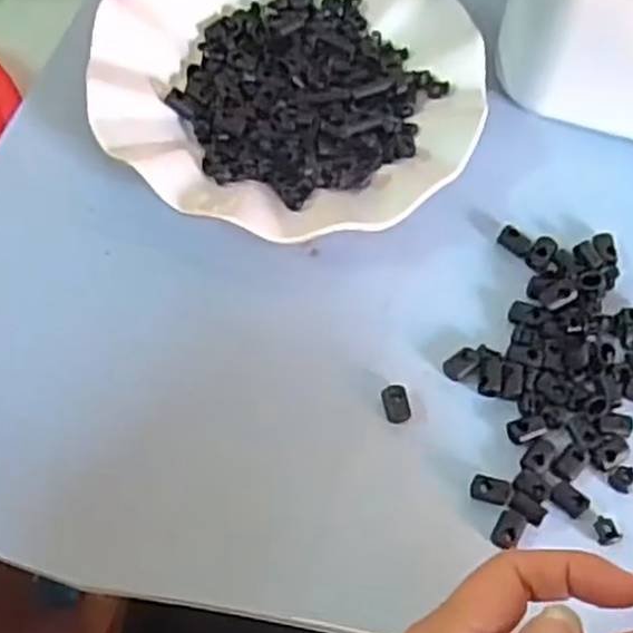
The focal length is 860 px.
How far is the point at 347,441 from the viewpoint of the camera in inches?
14.16

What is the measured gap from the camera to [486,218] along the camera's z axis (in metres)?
0.41

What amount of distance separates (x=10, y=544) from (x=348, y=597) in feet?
0.44

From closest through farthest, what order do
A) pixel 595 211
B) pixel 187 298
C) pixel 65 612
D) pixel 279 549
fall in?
pixel 279 549
pixel 187 298
pixel 595 211
pixel 65 612

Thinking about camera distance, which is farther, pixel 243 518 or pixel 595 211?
pixel 595 211

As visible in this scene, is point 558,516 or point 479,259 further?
point 479,259

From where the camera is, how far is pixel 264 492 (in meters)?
0.35

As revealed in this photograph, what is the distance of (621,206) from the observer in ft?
1.41

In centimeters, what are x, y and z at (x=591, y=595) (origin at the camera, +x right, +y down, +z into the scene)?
(8.9, 9.1, 27.6)

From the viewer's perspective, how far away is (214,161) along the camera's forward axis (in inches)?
15.82

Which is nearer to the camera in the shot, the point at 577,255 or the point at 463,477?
the point at 463,477

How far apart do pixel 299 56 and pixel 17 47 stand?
196 millimetres

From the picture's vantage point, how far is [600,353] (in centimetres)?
38.2

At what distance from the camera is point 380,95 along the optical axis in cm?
42.8

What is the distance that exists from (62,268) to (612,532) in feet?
0.84

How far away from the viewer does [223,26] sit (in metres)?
0.45

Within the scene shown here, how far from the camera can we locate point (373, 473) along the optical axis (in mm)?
355

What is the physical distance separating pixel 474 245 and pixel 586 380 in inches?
3.17

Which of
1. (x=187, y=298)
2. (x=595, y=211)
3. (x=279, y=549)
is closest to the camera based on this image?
(x=279, y=549)

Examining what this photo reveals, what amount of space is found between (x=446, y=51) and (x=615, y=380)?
18.2cm

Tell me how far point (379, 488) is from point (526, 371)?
0.08 m

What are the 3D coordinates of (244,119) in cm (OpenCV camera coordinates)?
(-3.4, -9.2, 41.4)

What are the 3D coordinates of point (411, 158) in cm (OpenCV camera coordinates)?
(4.4, -7.3, 41.2)
